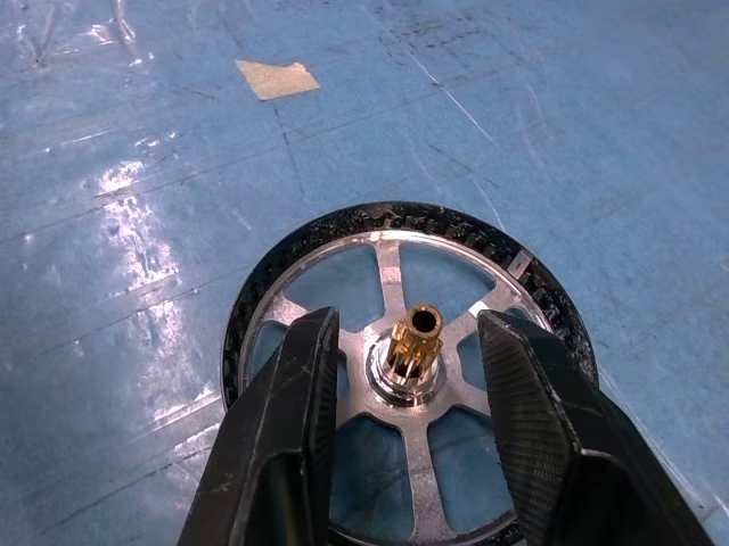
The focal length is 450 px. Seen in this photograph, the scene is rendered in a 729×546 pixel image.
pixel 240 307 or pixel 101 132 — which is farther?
pixel 101 132

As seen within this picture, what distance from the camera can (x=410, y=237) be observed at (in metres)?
0.13

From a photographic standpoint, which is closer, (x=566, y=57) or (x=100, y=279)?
(x=100, y=279)

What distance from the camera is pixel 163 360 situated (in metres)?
0.12

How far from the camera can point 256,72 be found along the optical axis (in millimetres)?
182

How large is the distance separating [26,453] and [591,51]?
10.23 inches

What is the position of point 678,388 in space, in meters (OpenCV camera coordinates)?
(0.090, 0.032, 0.125)

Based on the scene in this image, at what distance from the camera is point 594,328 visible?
0.13 meters

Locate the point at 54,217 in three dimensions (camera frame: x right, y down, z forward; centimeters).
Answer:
(-9.3, -1.7, 13.7)

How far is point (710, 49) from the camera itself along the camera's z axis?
0.22 m

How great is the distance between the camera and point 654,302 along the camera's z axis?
14.0 cm

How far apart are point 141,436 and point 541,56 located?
21.7 cm

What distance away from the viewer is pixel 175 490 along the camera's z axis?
0.330ft

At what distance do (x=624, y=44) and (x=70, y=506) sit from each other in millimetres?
278

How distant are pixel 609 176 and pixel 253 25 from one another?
162 millimetres

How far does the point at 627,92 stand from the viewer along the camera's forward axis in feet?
0.64

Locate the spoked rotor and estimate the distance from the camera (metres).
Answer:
(393,267), 0.126 metres

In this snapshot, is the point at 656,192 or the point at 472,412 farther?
the point at 656,192
